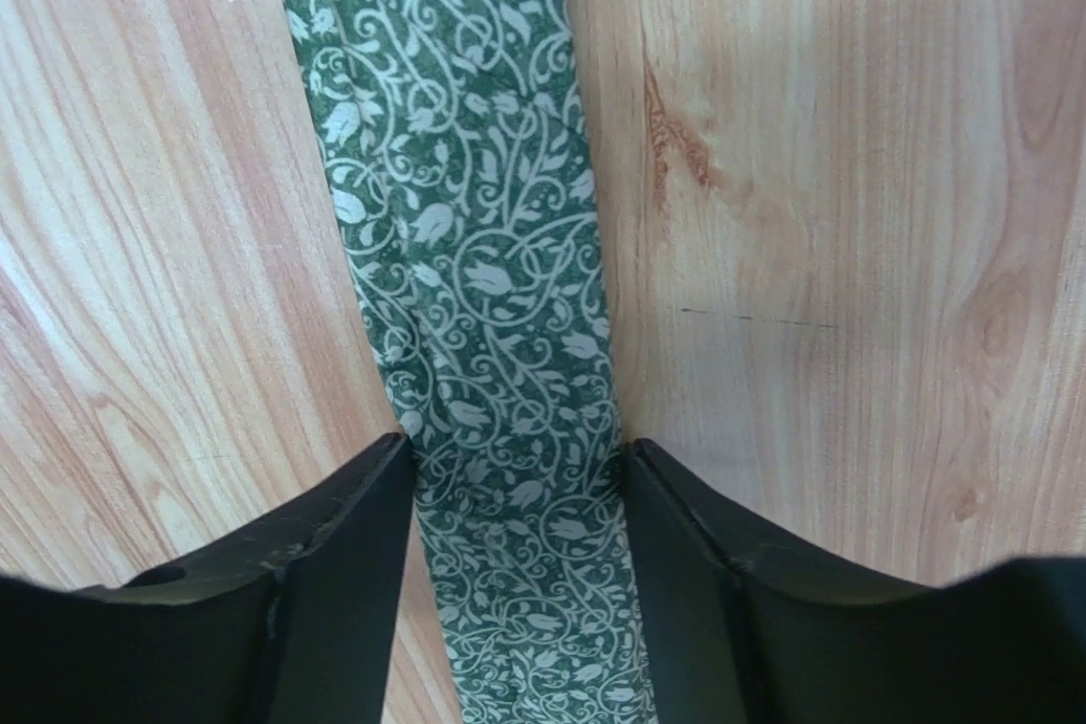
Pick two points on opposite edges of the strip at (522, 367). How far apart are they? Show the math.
Physical span ≈ 4.5 cm
Edge pixels: (387, 389), (608, 354)
Apparent span = √((608 − 387)² + (389 − 354)²) = 224 px
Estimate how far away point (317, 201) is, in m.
0.125
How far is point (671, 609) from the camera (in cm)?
9.7
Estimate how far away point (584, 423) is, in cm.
13.7
